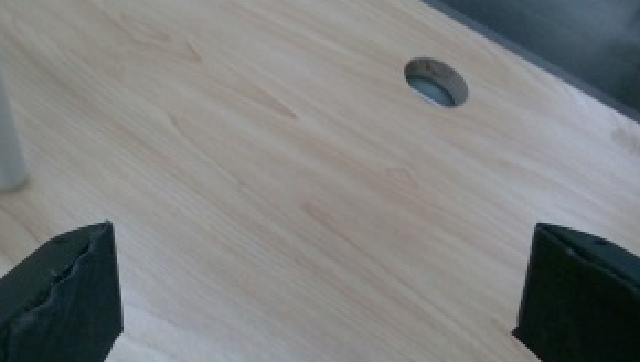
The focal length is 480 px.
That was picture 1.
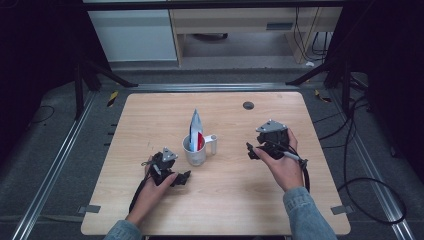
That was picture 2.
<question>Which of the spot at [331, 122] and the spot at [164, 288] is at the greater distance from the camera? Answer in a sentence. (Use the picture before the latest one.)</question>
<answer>Out of the spot at [331, 122] and the spot at [164, 288], the one further from the camera is the spot at [331, 122].</answer>
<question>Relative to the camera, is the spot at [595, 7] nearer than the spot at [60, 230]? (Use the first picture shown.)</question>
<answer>no</answer>
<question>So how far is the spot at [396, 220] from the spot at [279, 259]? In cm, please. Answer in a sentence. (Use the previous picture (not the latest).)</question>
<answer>A straight line from the spot at [396, 220] to the spot at [279, 259] would be 7.5 cm long.</answer>
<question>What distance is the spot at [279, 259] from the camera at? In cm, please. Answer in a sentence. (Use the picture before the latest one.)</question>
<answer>The picture puts the spot at [279, 259] at a depth of 23.9 cm.</answer>
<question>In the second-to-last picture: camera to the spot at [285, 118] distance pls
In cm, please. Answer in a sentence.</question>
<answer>Along the camera's viewing axis, the spot at [285, 118] is 29.4 cm out.</answer>
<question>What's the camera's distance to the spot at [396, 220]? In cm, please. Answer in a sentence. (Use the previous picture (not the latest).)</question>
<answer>Measured from the camera, the spot at [396, 220] is 27.5 cm away.</answer>
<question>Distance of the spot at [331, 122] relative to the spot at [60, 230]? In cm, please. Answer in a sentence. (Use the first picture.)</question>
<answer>The distance separating the spot at [60, 230] and the spot at [331, 122] is roughly 16.8 cm.</answer>
